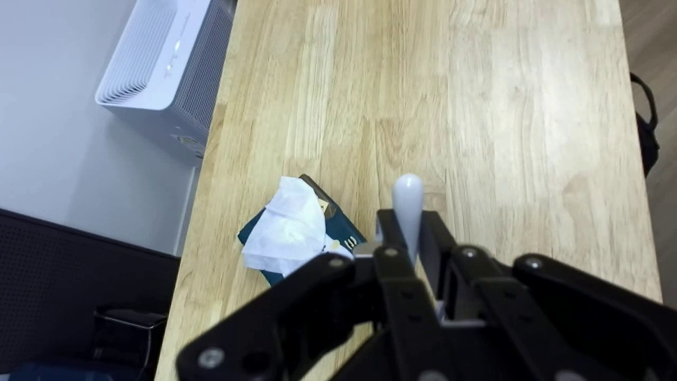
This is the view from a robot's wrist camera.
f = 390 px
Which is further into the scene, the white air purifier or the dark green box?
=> the white air purifier
